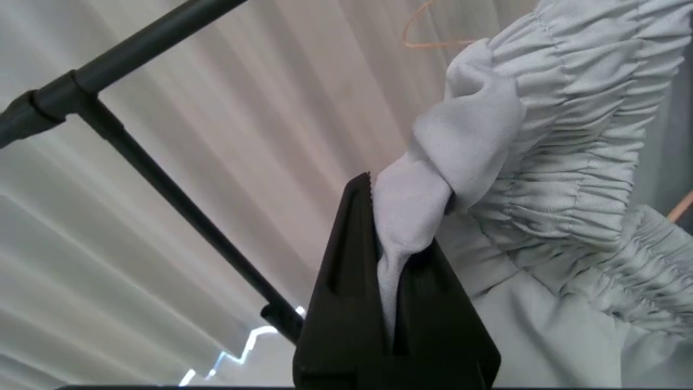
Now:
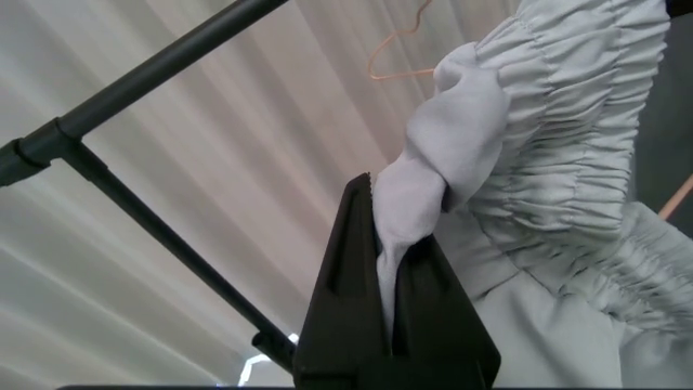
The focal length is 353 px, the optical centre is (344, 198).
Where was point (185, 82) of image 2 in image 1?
[203, 44]
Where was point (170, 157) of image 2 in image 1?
[185, 122]
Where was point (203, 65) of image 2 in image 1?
[221, 27]
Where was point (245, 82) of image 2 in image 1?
[265, 48]
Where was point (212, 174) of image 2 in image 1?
[226, 142]
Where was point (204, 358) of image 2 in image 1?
[209, 322]
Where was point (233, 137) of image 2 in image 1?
[249, 104]
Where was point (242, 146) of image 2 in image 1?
[258, 115]
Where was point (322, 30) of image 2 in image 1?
out of view
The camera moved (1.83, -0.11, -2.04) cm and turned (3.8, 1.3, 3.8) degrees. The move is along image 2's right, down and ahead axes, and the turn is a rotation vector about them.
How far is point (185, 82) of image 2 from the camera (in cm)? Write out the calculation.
Match in image 1: (203, 44)
Lens distortion: small
With the camera's turn undone = (203, 44) rotated by (-3.8, -1.3, -3.8) degrees = (188, 79)
Parallax in x = 188 - 185 = 3 px, too small to triangulate
Depth: about 91.0 cm
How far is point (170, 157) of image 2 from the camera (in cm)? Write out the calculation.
Match in image 1: (185, 122)
Lens distortion: small
With the camera's turn undone = (185, 122) rotated by (-3.8, -1.3, -3.8) degrees = (173, 156)
Parallax in x = 173 - 170 = 3 px, too small to triangulate
Depth: about 98.8 cm
